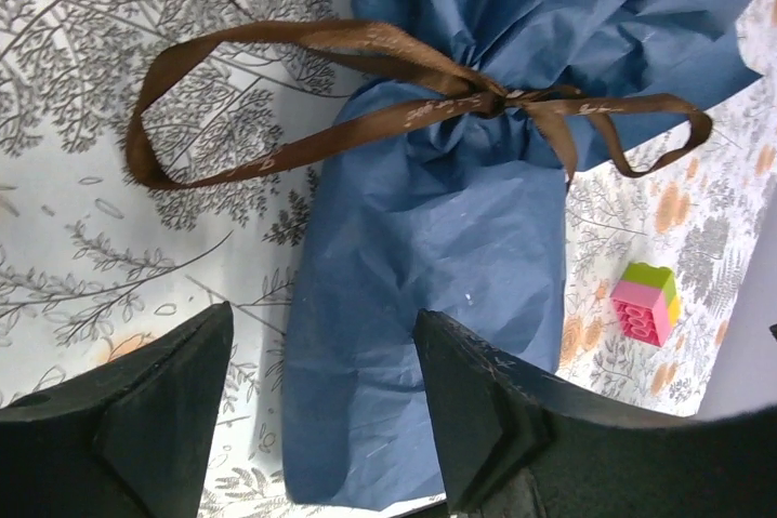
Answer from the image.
Does the block near (x=641, y=304) lie within pixel columns 0 to width / 2? Answer: No.
If the two vertical halves of the frame changed places, would the block near (x=641, y=304) be found to the left of the centre line? Answer: Yes.
